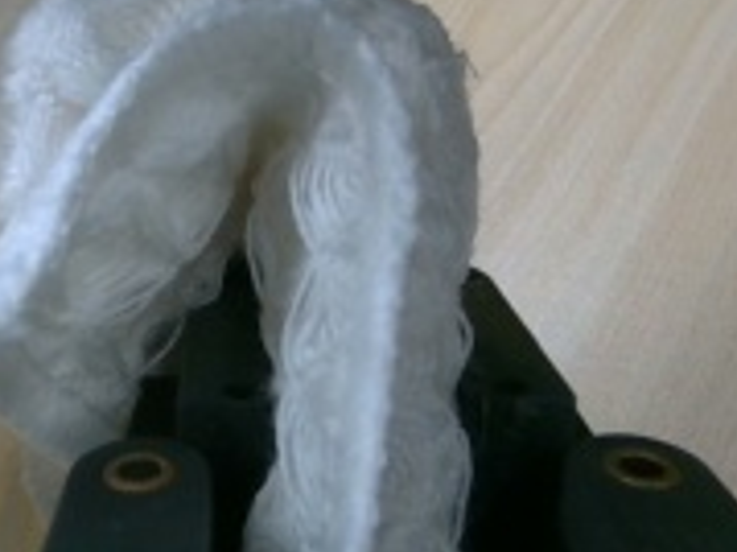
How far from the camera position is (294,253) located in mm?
81

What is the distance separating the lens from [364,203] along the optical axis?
7.7 centimetres

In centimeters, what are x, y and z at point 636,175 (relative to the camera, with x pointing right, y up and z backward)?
(6.4, 2.4, -22.4)

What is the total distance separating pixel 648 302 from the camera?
205 millimetres

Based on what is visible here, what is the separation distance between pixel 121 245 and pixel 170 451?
0.83 inches

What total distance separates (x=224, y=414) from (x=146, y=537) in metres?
0.017

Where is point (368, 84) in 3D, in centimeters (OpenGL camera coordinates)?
(0.0, 1.6, -7.6)

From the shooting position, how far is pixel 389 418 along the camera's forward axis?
0.072 m

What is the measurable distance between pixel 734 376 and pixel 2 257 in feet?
0.520

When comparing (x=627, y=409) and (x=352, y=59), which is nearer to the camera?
(x=352, y=59)

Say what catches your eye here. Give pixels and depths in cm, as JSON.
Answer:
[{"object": "white knitted cloth", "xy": [257, 183], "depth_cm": 8.6}]

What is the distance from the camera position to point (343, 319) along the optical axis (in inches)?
2.97

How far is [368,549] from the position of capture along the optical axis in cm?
6.8

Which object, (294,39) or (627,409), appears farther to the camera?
(627,409)

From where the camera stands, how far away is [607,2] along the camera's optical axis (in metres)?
0.259

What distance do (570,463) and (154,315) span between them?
0.042 meters

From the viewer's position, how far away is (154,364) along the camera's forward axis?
91 mm
